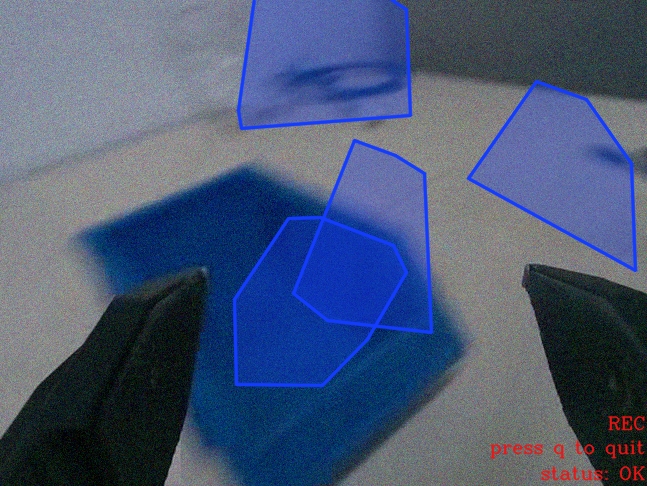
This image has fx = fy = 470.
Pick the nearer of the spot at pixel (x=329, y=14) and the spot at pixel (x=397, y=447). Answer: spot at pixel (x=397, y=447)
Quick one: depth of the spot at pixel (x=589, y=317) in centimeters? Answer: 7.7
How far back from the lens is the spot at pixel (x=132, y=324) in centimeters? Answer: 7.2
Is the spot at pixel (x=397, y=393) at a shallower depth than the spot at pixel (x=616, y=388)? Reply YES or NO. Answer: NO.
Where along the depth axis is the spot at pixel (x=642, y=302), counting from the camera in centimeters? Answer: 7.3
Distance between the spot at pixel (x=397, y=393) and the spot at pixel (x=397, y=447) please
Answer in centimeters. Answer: 3.2
